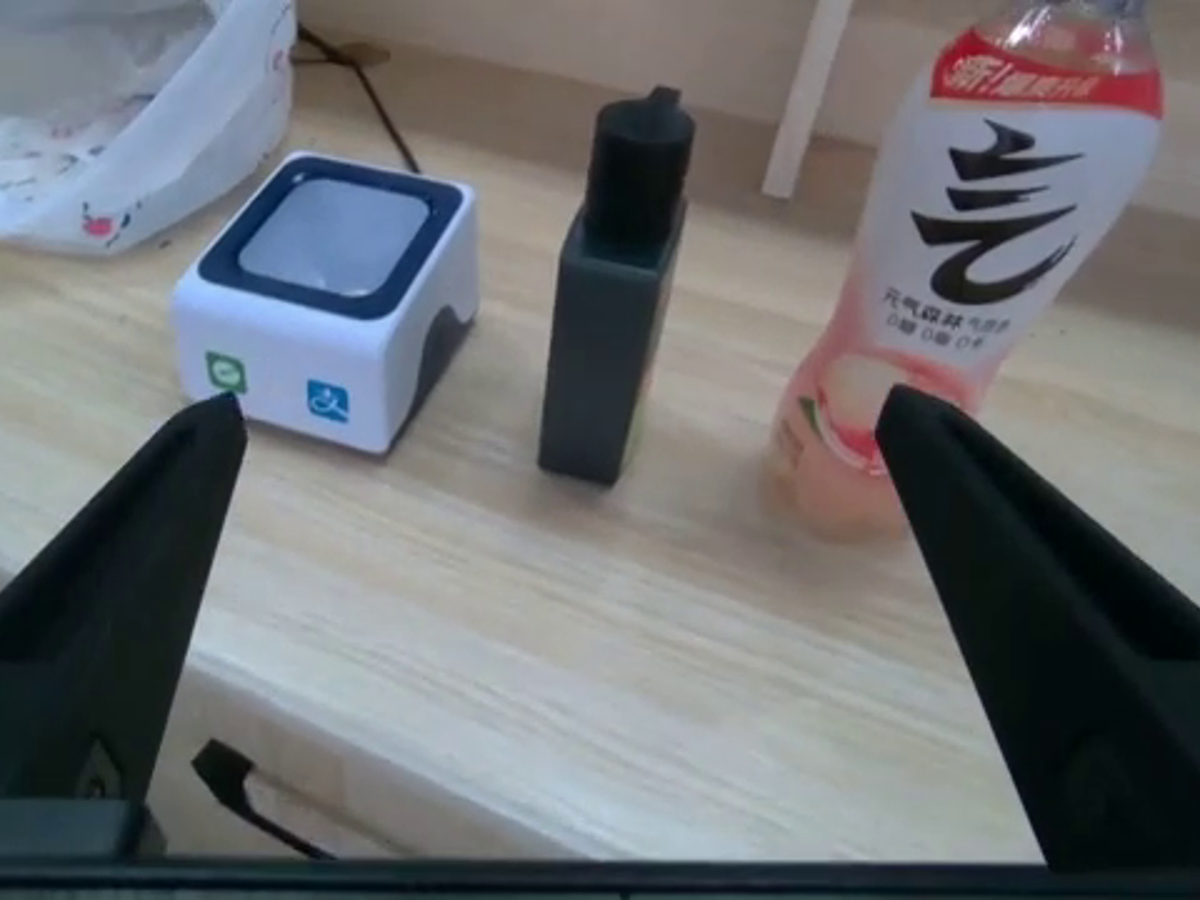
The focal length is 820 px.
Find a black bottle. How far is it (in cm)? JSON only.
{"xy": [618, 253], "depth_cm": 27.3}
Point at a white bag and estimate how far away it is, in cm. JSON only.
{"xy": [41, 123], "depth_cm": 52.8}
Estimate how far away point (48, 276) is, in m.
0.420
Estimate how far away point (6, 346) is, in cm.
38.3
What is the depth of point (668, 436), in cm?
35.6
